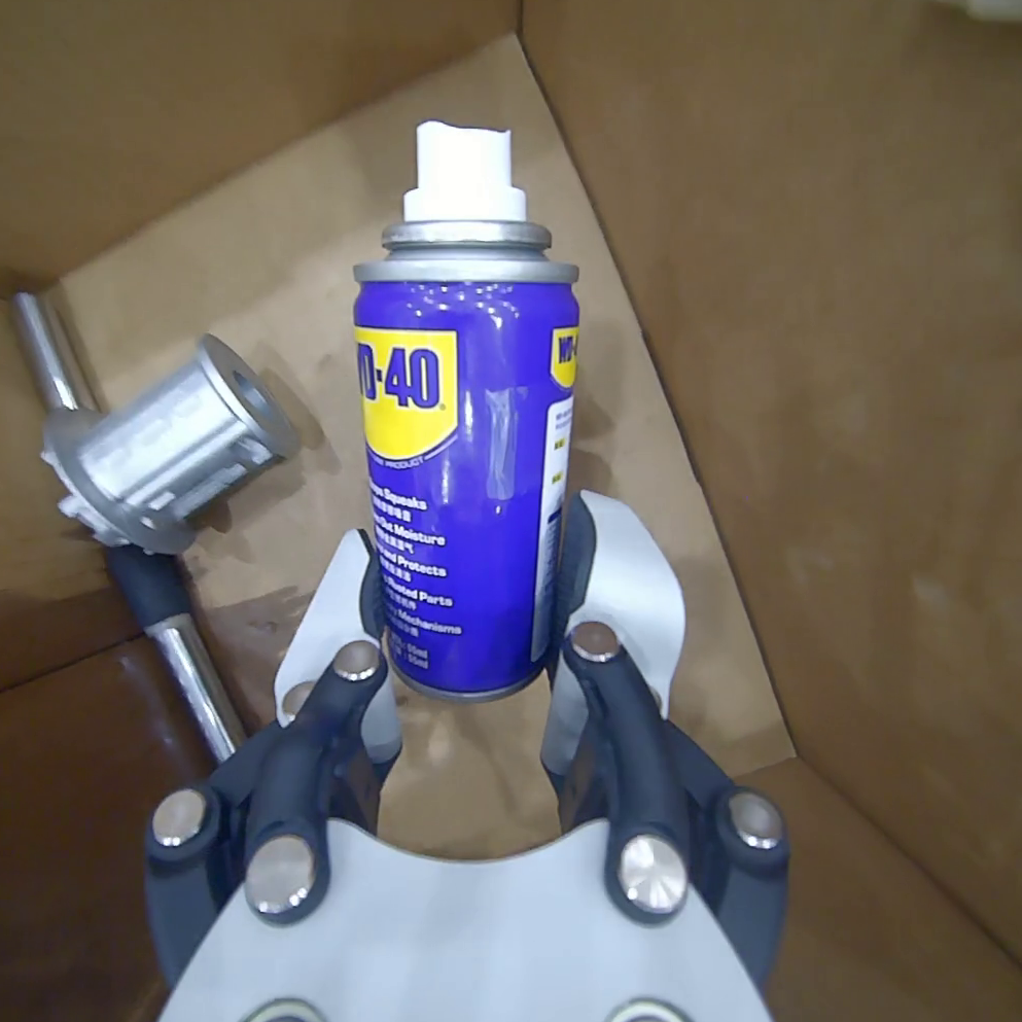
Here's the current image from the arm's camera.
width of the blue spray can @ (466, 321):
3.9cm
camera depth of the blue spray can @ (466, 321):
7.9cm
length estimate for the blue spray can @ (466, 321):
11.0cm
